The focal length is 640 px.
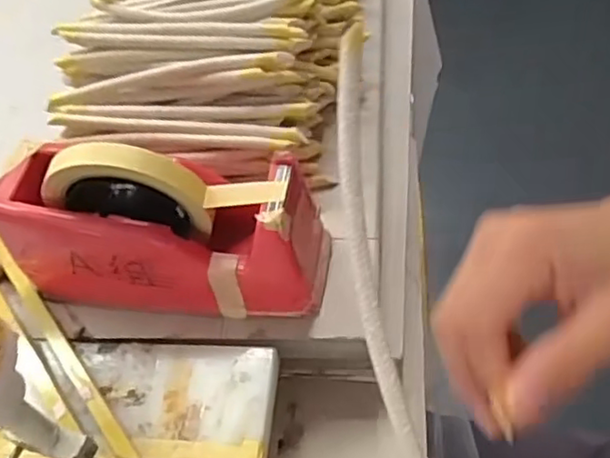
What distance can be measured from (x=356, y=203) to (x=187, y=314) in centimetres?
21.0

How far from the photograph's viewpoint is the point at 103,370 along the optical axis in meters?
0.421

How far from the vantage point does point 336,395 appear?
45.8 cm

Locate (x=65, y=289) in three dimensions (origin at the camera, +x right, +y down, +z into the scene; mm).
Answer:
(-163, 42, 442)

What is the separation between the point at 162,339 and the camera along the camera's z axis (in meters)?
0.431

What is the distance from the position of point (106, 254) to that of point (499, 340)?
0.806 feet

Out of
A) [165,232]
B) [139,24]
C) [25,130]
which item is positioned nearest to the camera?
[165,232]

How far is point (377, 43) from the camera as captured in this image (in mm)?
575

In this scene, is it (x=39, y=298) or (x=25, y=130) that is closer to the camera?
(x=39, y=298)

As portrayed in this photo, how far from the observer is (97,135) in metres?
0.472

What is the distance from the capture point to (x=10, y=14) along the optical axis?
0.667 metres

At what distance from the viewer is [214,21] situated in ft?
1.546

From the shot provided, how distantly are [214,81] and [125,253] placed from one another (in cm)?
14.6

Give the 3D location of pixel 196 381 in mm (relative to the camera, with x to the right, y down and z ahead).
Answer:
(-69, 98, 408)

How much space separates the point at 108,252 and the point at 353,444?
0.667ft

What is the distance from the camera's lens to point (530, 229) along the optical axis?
0.266 m

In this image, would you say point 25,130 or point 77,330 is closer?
point 77,330

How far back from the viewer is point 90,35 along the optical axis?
49.3 cm

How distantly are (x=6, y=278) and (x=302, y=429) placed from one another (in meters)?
0.241

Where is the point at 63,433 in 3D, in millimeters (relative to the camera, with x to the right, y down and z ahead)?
(-130, 110, 342)

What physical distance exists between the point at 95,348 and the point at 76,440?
99 mm

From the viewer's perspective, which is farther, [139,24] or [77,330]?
[139,24]

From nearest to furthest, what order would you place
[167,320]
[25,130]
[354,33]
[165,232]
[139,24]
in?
1. [354,33]
2. [165,232]
3. [167,320]
4. [139,24]
5. [25,130]
